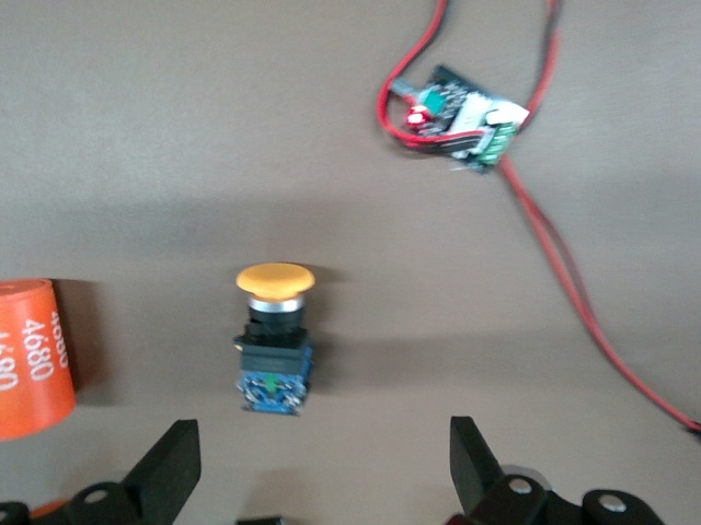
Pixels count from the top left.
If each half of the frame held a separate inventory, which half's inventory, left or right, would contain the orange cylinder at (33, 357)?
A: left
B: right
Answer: A: left
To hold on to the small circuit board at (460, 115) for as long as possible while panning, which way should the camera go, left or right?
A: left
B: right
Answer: B: right
